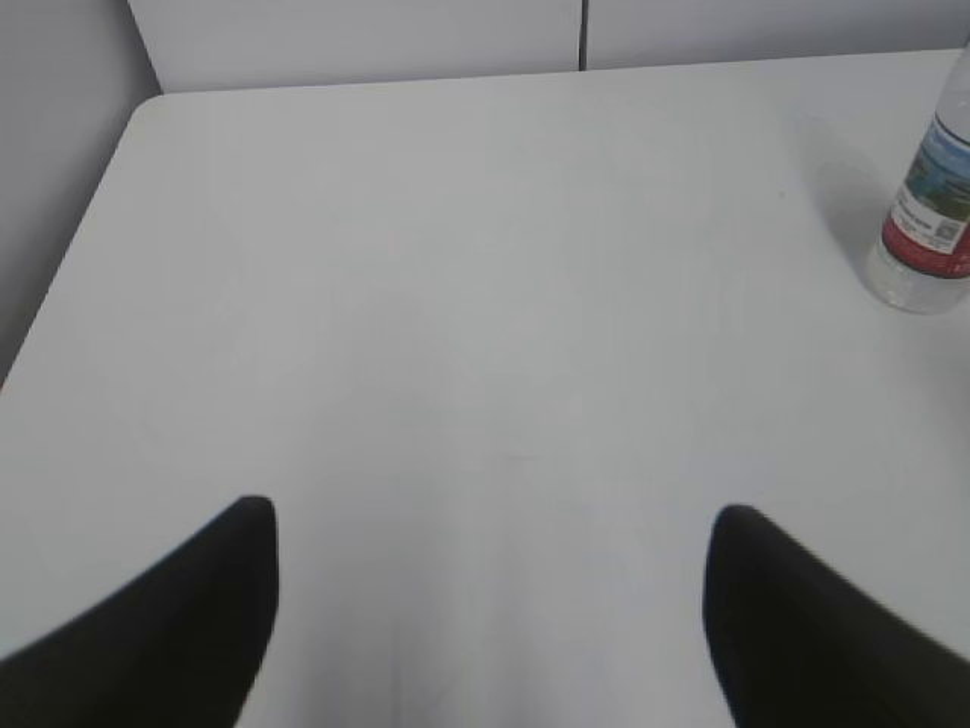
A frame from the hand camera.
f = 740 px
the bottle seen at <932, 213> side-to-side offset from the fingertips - Right: 24 centimeters
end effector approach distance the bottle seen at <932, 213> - 31 centimeters
